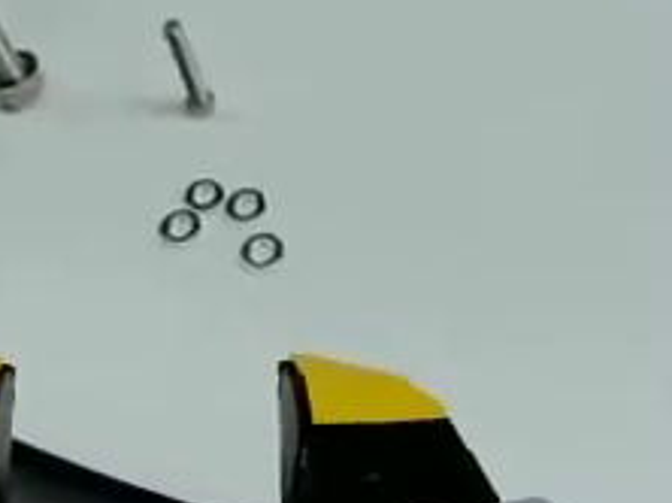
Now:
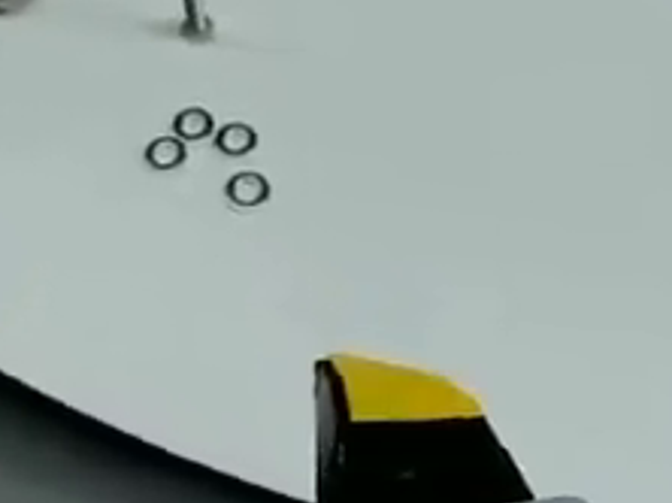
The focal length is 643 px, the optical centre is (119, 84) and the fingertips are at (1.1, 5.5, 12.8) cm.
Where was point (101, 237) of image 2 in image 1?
[123, 313]
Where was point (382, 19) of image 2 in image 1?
[375, 69]
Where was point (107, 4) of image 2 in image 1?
[110, 90]
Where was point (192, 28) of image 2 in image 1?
[194, 104]
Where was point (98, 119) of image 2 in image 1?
[110, 202]
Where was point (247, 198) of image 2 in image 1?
[262, 258]
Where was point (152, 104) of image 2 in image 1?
[162, 180]
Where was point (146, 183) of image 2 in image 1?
[162, 257]
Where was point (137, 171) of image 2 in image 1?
[153, 246]
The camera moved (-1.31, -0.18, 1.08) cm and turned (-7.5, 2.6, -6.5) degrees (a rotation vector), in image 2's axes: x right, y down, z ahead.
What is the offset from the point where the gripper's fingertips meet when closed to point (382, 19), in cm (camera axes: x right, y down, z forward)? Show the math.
In image 1: (375, 69)
Lens distortion: too large to triangulate
Depth by eye ~ 31.5 cm
Right of the camera ~ 13.7 cm
Down from the camera ~ -3.4 cm
From the fingertips = (right, down, depth) - fingertips = (13.7, -3.4, 31.5) - (1.1, 5.5, 12.8) = (12.6, -8.9, 18.7) cm
Would closing now pinch that exact spot? no
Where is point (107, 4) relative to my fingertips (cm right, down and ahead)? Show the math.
In image 1: (110, 90)
Lens distortion: small
With the camera's turn undone = (110, 90) rotated by (7.5, -2.6, 6.5) degrees = (85, 3)
Shift in x = 85 - 107 = -22 px
Pixels from centre = 85 - 119 = -34 px
Depth = (focal length * move right - pixels from centre * move ahead) / shift = (643 * (-1.31) - (-34) * 1.08) / (-22) = (-842.33 - (-36.72)) / (-22) = -805.61 / (-22) = 36.6 cm
Right of the camera = (x - centre x) * depth / focal length = (107 - 119) * 36.6 / 643 = -0.7 cm
Down from the camera = (y - centre y) * depth / focal length = (4 - 84) * 36.6 / 643 = -4.6 cm
From the fingertips = (right, down, depth) - fingertips = (-0.7, -4.6, 36.6) - (1.1, 5.5, 12.8) = (-1.8, -10.1, 23.8) cm
Would closing now pinch that exact spot? no
